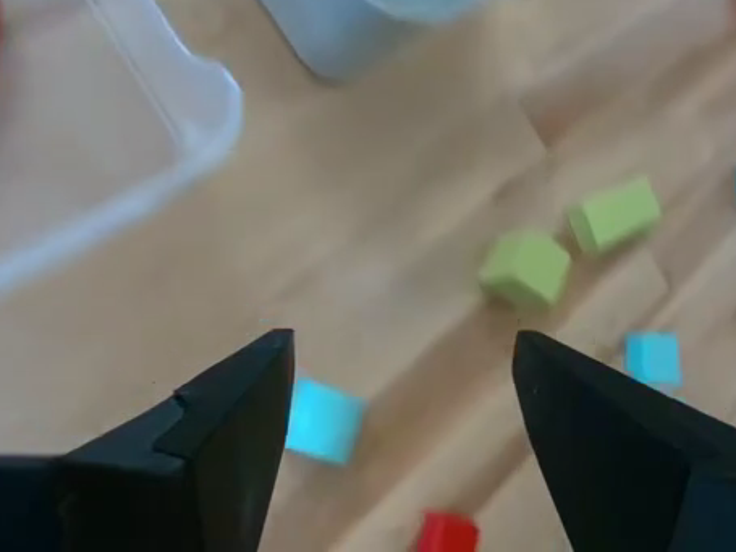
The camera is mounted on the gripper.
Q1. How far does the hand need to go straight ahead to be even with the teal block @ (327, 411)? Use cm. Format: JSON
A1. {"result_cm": 10.7}

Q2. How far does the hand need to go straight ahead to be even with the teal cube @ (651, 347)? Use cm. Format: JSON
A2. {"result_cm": 19.0}

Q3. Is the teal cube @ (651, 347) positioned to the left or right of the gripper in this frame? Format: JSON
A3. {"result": "right"}

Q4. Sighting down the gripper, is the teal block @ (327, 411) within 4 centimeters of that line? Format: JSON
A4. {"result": false}

